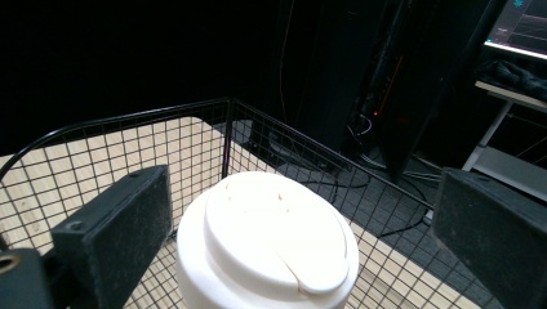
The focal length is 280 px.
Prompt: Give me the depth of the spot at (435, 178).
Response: The depth is 1.851 m.

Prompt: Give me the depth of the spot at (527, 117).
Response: The depth is 1.427 m.

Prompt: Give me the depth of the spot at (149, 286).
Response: The depth is 0.275 m.

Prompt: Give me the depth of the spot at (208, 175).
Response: The depth is 0.443 m.

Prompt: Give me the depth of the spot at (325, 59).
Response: The depth is 1.506 m.

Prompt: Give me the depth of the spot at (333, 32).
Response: The depth is 1.429 m.

